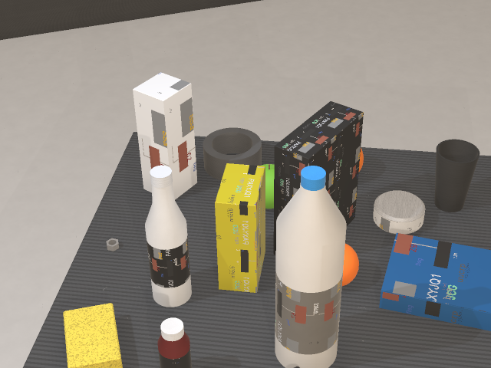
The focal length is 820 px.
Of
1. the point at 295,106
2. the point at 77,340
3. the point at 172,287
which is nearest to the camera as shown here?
the point at 77,340

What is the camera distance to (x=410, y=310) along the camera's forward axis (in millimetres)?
1212

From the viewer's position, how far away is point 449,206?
55.19 inches

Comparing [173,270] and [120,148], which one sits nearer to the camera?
[173,270]

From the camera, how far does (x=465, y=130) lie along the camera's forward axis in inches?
128.62

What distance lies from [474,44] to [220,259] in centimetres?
297.1

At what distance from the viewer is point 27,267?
265.1 centimetres

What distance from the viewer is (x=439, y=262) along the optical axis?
4.119ft

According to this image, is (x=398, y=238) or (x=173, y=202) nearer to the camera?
(x=173, y=202)

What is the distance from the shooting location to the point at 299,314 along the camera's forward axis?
106.1 centimetres

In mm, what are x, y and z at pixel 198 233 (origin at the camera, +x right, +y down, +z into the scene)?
(-79, 83, 1375)

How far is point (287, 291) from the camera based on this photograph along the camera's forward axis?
105.0 cm

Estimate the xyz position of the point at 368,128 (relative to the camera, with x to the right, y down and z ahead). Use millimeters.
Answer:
(497, -224, 3291)

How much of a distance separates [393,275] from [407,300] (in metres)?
0.049

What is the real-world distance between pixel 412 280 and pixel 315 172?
0.336 m

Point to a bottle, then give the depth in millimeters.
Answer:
(174, 345), 1068 millimeters

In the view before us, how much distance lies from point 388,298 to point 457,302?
99 millimetres

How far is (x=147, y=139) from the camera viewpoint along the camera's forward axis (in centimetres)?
139.7
